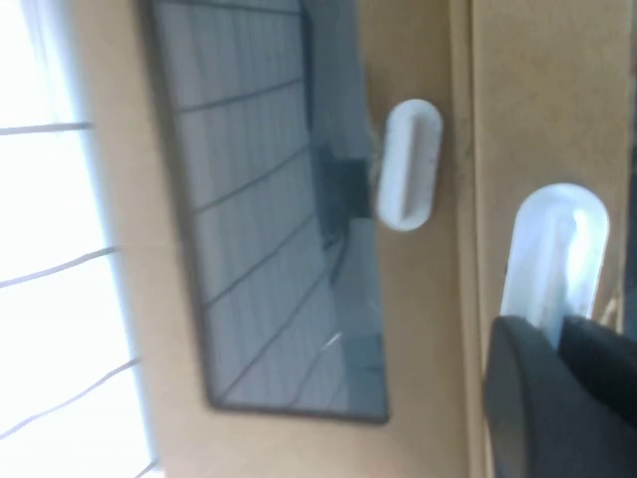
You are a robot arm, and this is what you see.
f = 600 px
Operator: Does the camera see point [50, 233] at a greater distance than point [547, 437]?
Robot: Yes.
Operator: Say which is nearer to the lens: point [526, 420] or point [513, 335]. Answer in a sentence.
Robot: Point [526, 420] is nearer.
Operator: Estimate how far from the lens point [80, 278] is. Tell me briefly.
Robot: 22.4 centimetres from the camera.
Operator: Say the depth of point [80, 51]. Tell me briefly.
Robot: 22.5 centimetres or so.
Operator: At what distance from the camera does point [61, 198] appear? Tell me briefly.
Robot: Somewhere near 21.8 centimetres.
